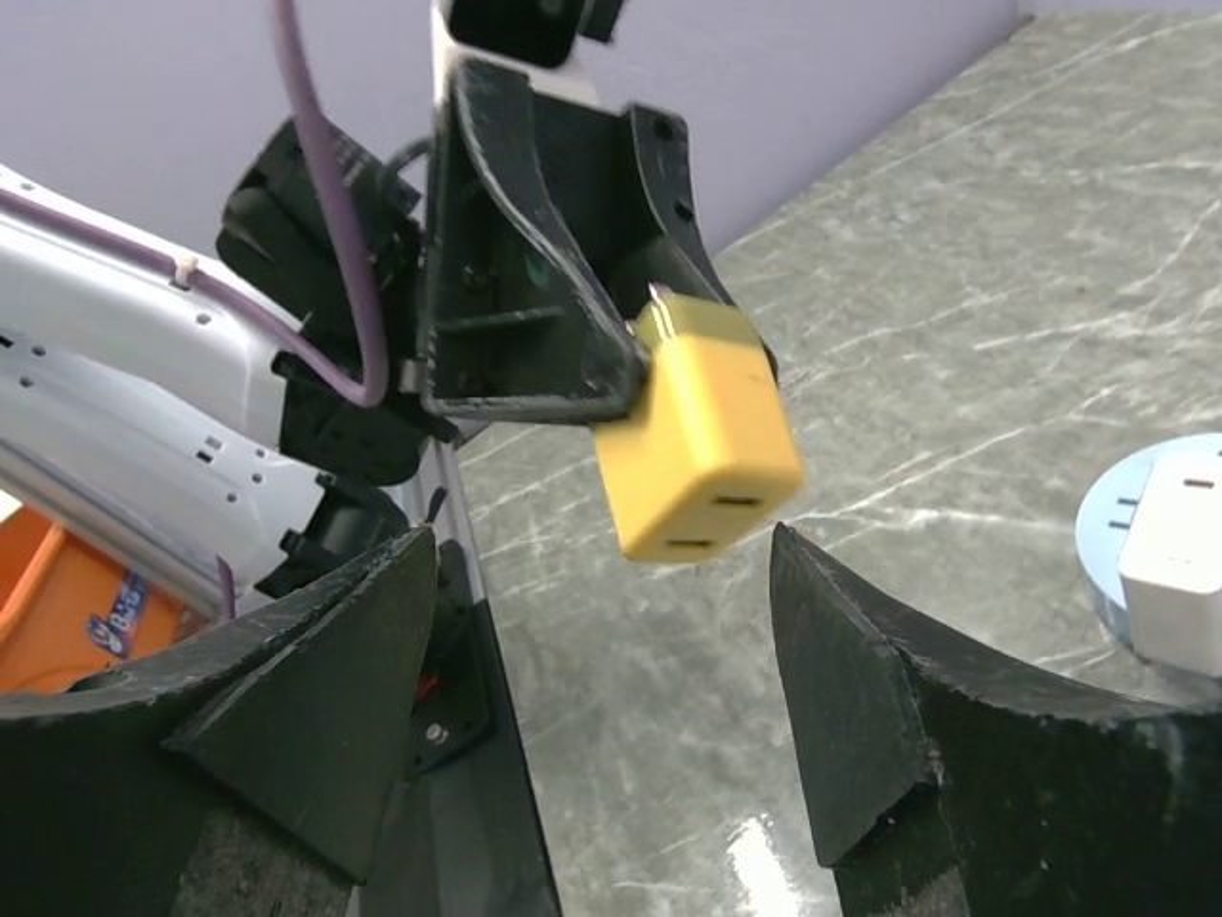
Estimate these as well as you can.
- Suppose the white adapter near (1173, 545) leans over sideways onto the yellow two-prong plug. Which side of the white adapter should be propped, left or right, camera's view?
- left
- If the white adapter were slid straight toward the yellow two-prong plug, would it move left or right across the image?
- left
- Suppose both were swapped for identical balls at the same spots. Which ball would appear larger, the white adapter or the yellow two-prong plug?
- the yellow two-prong plug
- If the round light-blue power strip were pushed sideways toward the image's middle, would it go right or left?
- left
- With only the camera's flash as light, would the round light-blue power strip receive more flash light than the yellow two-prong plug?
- no
